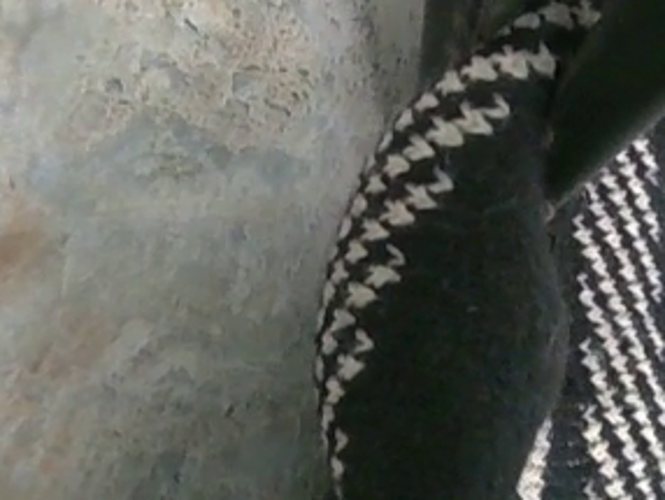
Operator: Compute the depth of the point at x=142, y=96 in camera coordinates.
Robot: 9.4 cm.
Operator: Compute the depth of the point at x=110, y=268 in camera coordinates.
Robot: 9.1 cm.
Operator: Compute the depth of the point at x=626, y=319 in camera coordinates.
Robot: 12.1 cm.
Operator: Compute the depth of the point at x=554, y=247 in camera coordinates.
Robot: 11.5 cm.
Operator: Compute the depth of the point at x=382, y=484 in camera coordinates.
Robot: 7.6 cm.
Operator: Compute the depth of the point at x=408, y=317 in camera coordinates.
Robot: 7.6 cm.
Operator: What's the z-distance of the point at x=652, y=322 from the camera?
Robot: 12.3 cm.
